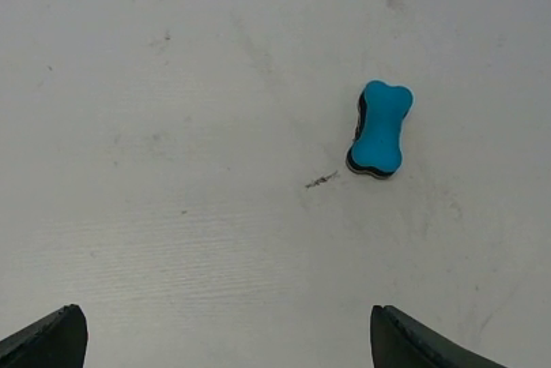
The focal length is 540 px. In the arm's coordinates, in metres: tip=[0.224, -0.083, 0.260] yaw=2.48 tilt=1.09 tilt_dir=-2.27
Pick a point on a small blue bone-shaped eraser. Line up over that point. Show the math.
Small blue bone-shaped eraser: pixel (384, 104)
Going straight down, the gripper lands at: (219, 349)
Gap right in the picture ≈ 0.120 m
Gap up in the picture ≈ 0.184 m
Picture right, in the arm's axes = (cos(yaw), sin(yaw)) = (cos(2.48), sin(2.48)) = (-0.789, 0.614)
Picture up, in the arm's axes = (-sin(yaw), cos(yaw)) = (-0.614, -0.789)
Move = gap right × picture right + gap up × picture up = 0.120 × (-0.789, 0.614) + 0.184 × (-0.614, -0.789) = (-0.208, -0.071) m
Goal = tip + move = (0.224, -0.083) + (-0.208, -0.071) = (0.016, -0.154) m
Length of the move = √((-0.208)² + (-0.071)²) = 0.220 m
Lined up already (within 0.02 m)? 0.220 ≥ 0.02, so no
